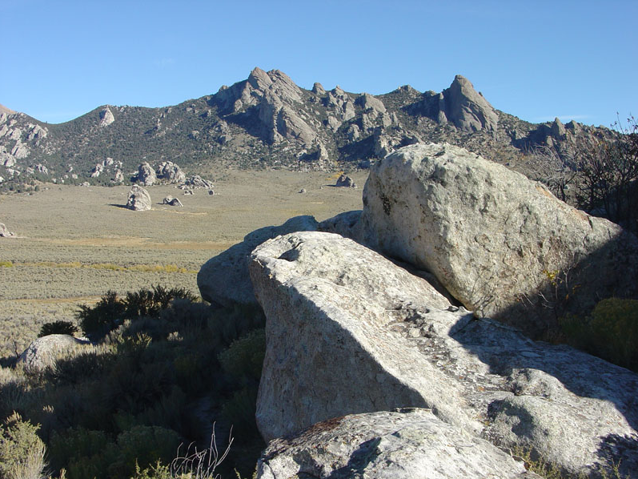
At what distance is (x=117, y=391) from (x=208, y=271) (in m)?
5.37

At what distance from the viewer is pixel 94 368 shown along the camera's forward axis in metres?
7.72

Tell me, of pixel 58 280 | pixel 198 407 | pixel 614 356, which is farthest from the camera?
pixel 58 280

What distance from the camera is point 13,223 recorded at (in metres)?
59.7

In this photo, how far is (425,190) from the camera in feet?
20.2

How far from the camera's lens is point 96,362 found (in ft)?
25.9

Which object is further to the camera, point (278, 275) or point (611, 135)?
point (611, 135)

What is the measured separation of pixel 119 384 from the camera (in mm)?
6380

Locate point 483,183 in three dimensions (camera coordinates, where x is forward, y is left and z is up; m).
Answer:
(6.19, -2.24, 0.76)

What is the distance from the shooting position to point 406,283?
5.78 metres

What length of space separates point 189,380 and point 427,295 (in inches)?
145

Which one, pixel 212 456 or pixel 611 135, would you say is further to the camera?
pixel 611 135

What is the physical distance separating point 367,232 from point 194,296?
901cm

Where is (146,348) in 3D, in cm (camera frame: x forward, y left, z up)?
(780, 297, -187)

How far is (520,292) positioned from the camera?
6.25 meters

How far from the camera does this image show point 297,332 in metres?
4.70

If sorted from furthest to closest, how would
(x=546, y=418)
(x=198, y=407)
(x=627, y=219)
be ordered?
(x=627, y=219)
(x=198, y=407)
(x=546, y=418)

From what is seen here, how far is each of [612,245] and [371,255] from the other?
3.50 m

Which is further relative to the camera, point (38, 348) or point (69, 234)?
point (69, 234)

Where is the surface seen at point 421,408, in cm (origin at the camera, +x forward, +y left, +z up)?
(331, -75, -124)

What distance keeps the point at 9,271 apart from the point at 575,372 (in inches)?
1413

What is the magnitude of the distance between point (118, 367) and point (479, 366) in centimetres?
525

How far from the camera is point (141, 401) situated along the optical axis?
20.2 feet
